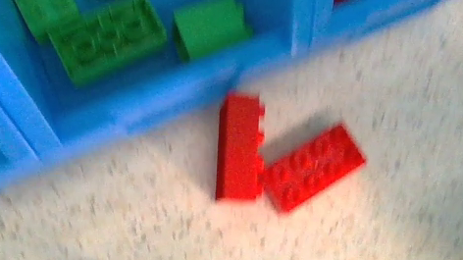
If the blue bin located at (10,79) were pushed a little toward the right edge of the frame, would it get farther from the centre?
No
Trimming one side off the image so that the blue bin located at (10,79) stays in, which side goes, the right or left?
Right
